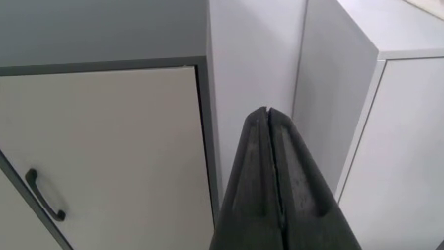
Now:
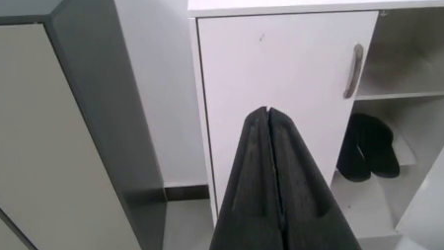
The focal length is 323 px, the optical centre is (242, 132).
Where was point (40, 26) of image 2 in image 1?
[192, 69]
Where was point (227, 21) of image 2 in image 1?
[420, 63]
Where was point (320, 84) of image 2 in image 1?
out of view
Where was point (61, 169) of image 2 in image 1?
[164, 222]
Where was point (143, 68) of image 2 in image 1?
[229, 94]
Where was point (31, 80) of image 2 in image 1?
[160, 130]
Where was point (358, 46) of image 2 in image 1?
out of view
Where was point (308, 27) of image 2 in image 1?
out of view
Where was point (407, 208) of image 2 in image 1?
out of view
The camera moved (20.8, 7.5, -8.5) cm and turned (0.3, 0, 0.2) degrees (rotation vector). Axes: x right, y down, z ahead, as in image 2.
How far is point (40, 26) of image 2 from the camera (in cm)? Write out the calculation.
In image 1: (192, 69)
Lens distortion: small
Without the rotation = (192, 69) rotated by (-0.3, 0, -0.2) degrees = (192, 71)
Parallax in x = 192 - 40 = 152 px
Pixels from centre = 192 - 242 = -50 px
Depth = (focal length × move right - pixels from centre × move ahead) / parallax = (323 × 20.8 - (-50) × (-8.5)) / 152 = (6718.4 - 425) / 152 = 6293.4 / 152 = 41.4 cm
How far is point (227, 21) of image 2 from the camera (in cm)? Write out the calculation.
In image 1: (420, 63)
Lens distortion: small
Without the rotation = (420, 63) rotated by (-0.3, 0, -0.2) degrees = (420, 64)
Parallax in x = 420 - 227 = 193 px
Pixels from centre = 420 - 242 = 178 px
Depth = (focal length × move right - pixels from centre × move ahead) / parallax = (323 × 20.8 - 178 × (-8.5)) / 193 = (6718.4 - (-1513)) / 193 = 8231.4 / 193 = 42.6 cm
